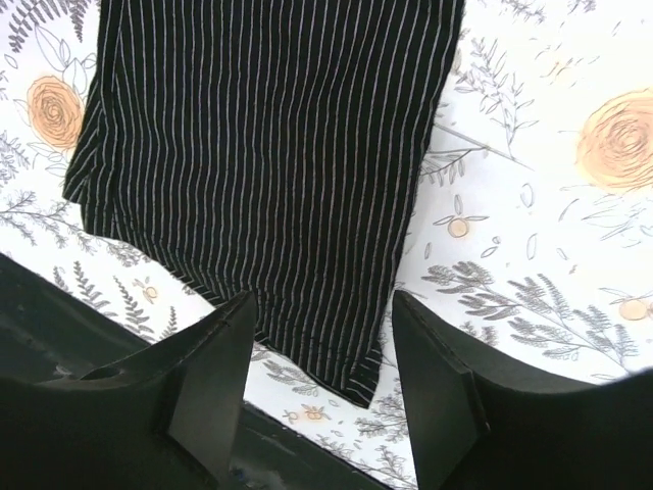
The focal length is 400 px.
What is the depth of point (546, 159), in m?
0.17
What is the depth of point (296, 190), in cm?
20.1
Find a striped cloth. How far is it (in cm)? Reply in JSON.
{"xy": [257, 130], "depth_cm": 19.5}
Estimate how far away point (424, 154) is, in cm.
18.5
